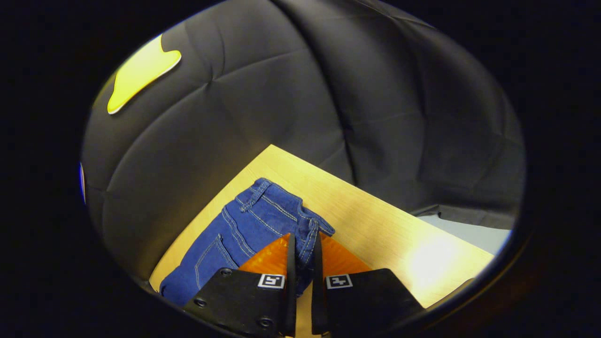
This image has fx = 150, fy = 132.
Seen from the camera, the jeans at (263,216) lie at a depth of 18.8 cm.
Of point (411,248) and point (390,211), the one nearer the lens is point (411,248).
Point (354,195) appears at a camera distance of 18.6 cm.
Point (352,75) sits 27.7 cm from the camera.
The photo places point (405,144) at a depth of 35.5 cm.
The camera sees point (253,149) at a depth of 32.3 cm.
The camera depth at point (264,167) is 30.0 cm.
